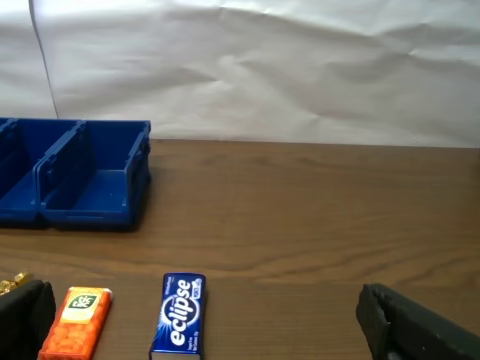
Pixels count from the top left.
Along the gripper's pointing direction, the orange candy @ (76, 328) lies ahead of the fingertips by 9.3 cm.
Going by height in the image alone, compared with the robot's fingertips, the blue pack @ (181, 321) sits lower.
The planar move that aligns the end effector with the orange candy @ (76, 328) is 10.5 cm left and 14.5 cm down.
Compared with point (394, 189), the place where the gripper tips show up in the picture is lower.
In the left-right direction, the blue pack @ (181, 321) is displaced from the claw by 2.3 cm left.
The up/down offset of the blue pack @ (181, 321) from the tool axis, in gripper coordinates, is 13.7 cm down.
